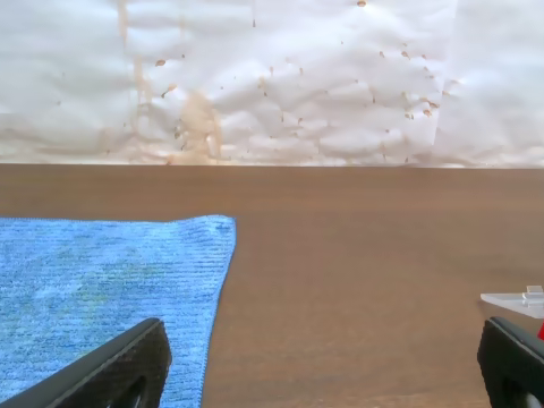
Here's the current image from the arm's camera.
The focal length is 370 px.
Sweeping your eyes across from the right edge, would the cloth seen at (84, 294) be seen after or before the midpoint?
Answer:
after
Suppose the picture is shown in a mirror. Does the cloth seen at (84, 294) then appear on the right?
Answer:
yes
